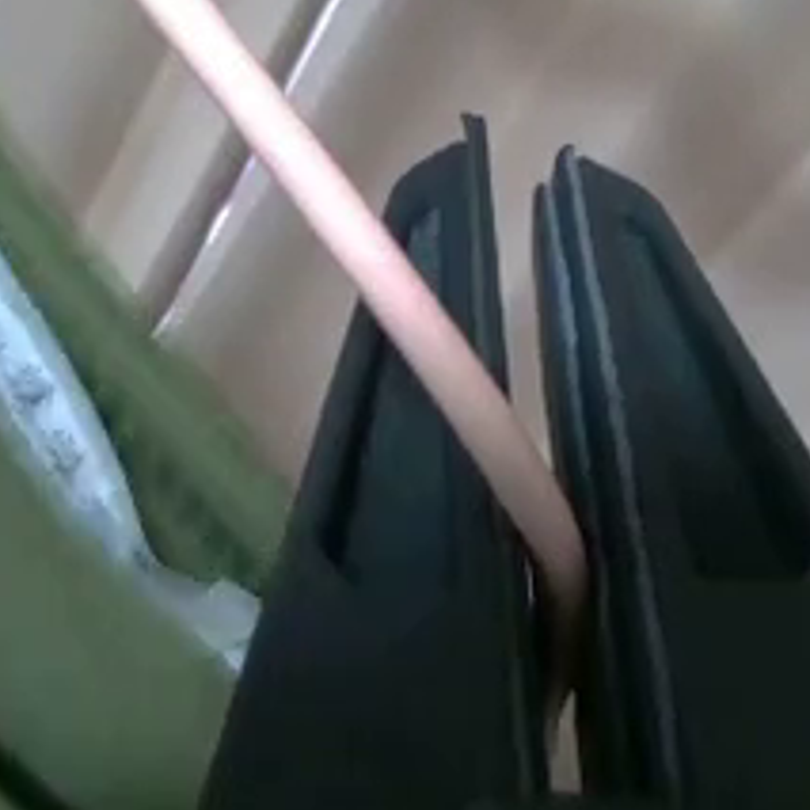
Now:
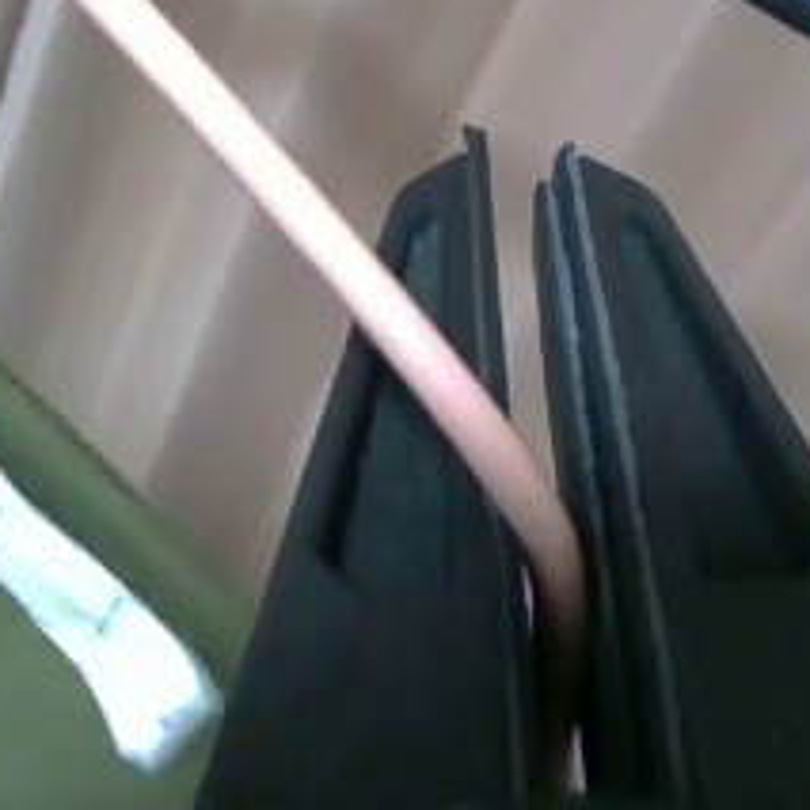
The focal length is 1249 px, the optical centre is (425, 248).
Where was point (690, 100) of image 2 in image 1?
out of view
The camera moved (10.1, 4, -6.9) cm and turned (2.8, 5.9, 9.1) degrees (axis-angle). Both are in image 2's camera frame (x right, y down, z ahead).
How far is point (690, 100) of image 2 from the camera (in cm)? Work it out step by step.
Match in image 1: out of view, so can't triangulate
Estimated depth ≈ 61.6 cm
